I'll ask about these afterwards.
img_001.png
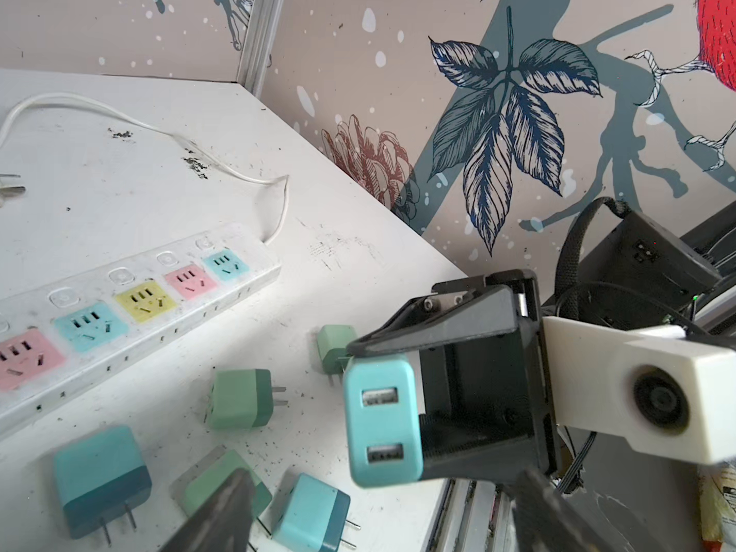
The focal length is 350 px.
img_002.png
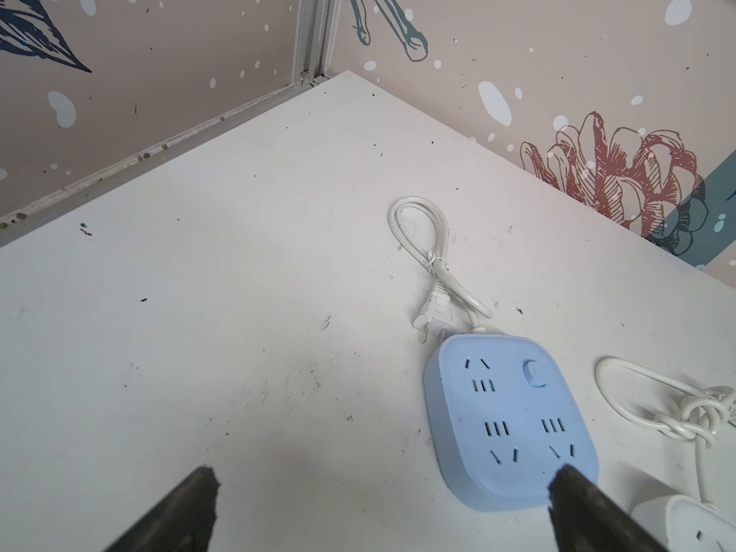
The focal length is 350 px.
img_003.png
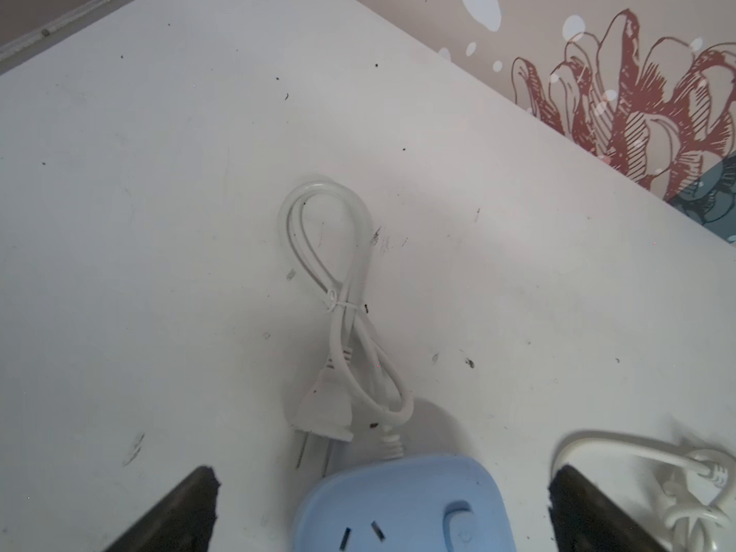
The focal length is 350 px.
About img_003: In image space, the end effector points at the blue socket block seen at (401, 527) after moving down.
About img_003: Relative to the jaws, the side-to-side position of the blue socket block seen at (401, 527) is 0.4 inches right.
